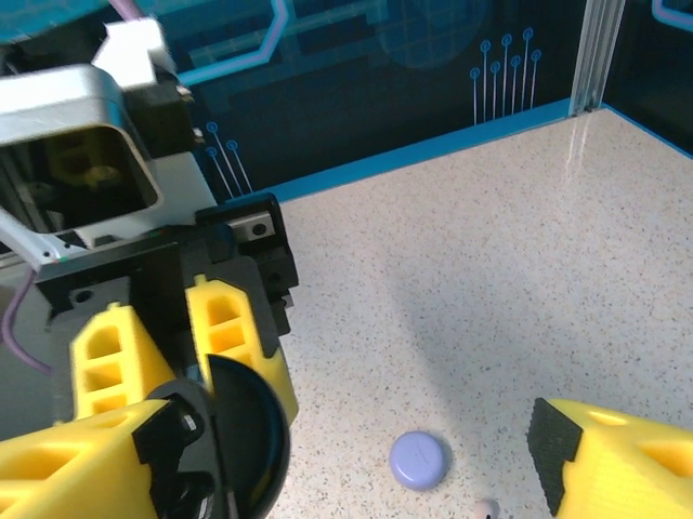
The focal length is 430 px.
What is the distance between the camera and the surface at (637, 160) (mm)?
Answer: Maybe 616 millimetres.
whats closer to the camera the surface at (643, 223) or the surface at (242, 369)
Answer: The surface at (242, 369) is in front.
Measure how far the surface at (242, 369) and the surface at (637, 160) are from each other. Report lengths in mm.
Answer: roughly 698 millimetres
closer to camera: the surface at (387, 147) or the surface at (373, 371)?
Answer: Looks like the surface at (373, 371).
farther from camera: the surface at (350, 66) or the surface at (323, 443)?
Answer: The more distant is the surface at (350, 66).
